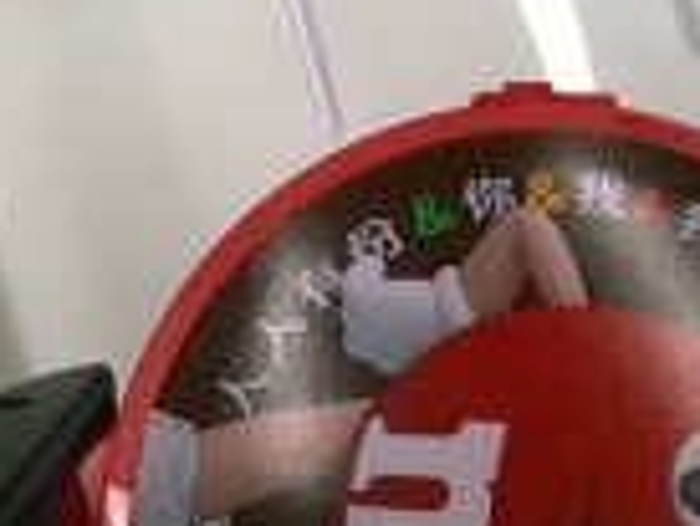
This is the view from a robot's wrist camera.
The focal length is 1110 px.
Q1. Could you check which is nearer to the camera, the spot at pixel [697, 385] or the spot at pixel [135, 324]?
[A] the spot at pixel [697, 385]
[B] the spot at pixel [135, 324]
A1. A

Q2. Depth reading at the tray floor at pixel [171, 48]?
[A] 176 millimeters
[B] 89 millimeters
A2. A

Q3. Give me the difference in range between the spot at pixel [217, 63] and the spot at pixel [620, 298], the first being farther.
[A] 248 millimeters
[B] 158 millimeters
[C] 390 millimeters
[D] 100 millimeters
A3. D

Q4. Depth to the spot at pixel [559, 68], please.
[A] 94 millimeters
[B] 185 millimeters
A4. B

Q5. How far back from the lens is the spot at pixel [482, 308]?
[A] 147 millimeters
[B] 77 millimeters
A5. B

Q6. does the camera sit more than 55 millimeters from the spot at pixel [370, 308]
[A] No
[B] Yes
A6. B

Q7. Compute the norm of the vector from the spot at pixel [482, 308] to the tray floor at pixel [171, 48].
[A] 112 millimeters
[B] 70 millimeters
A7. A

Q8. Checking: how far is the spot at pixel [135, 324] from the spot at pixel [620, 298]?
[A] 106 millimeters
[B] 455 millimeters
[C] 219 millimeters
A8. A

